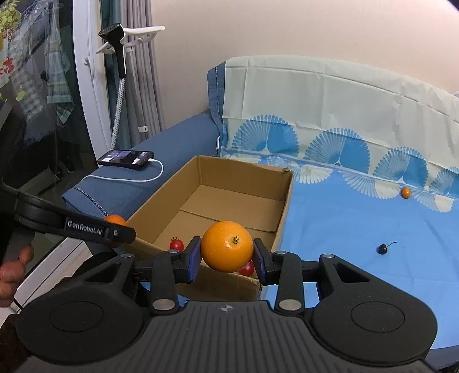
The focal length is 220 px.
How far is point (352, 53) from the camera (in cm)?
65.8
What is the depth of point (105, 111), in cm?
102.4
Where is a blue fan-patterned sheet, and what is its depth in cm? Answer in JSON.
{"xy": [357, 134], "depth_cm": 68.3}
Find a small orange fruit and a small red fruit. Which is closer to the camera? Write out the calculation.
Small orange fruit: at (227, 244), depth ≈ 11.9 cm
Small red fruit: at (175, 244), depth ≈ 44.4 cm
Compare the depths: 11.9 < 44.4
Answer: small orange fruit
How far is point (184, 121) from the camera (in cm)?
83.2
